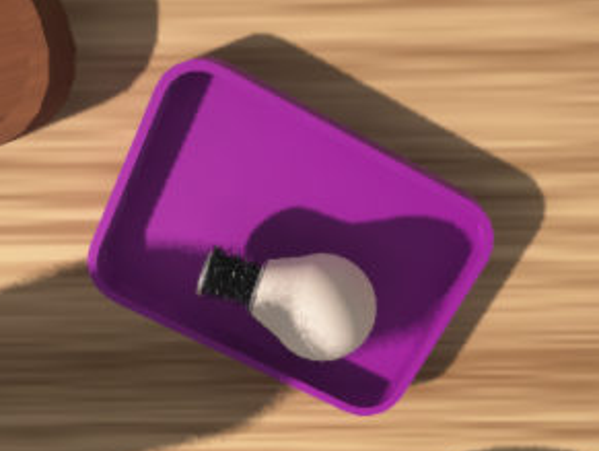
What's the range from the camera to the tray at (276, 204)? In centimeters, please. Just the number.
24.2
So which is further, the spot at pixel (476, 449) or the bulb at (297, 299)?
spot at pixel (476, 449)
the camera and the spot at pixel (505, 314) more than 60 centimetres apart? (Y/N)
N
Find the distance between the spot at pixel (309, 293) and the camera. In centimeters, please. Just the number.
21.8
what's the real distance the tray at (276, 204) to the spot at pixel (15, 188)
In centimeters, please. Just the number.
8.2
Along the viewing direction, how far away is the spot at pixel (15, 188)? In centimeters, please. Just the number.
25.0
distance camera the spot at pixel (301, 85)
In centimeters, please. Just the number.
23.5
